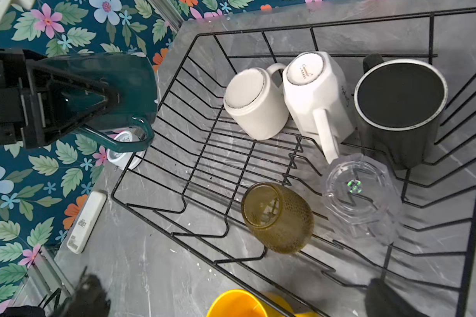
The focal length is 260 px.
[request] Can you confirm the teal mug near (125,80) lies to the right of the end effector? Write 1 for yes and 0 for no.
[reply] 0
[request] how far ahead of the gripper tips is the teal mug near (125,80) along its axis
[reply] Something like 20.7 cm.
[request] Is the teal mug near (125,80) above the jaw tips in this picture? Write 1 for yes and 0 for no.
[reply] 1.
